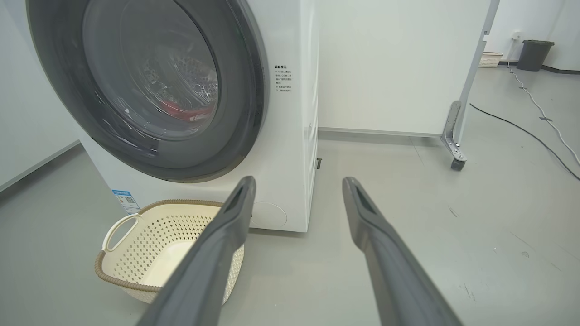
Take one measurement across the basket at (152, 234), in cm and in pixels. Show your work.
Physical size ≈ 21.8 cm
Opposite edges: (116, 285), (179, 199)
Size in the image = √((179 - 116)² + (285 - 199)²) = 107 px
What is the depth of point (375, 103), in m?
0.919
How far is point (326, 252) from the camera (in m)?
0.578
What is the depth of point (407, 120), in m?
0.933
